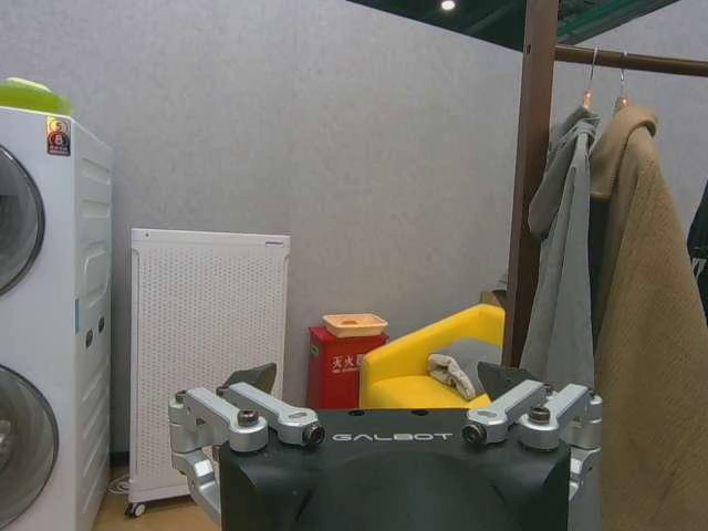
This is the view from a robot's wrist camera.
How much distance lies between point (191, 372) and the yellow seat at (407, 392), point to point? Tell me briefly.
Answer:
About 0.91 m, straight-line.
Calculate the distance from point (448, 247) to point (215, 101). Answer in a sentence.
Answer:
They're about 1.44 m apart.
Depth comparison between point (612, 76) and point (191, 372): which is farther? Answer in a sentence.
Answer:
I think point (612, 76).
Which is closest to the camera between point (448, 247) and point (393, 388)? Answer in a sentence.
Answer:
It's point (393, 388).
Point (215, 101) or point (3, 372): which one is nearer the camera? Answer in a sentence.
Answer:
That's point (3, 372).
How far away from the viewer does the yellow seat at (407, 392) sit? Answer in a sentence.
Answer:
The depth is 1.93 m.
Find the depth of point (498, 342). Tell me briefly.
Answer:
Depth: 2.11 m.
